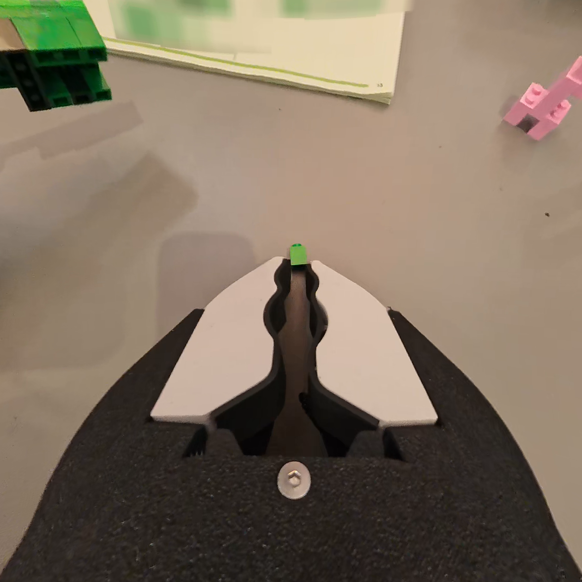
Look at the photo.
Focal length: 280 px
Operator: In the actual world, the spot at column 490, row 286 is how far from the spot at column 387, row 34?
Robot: 16.5 cm
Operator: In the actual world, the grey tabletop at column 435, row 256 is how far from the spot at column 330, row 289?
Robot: 7.8 cm
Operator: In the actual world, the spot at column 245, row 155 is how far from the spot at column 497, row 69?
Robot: 16.6 cm
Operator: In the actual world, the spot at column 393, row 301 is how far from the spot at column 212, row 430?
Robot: 11.0 cm
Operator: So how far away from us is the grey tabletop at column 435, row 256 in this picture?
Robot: 14.9 cm
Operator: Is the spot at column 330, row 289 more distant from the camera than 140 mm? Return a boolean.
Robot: false
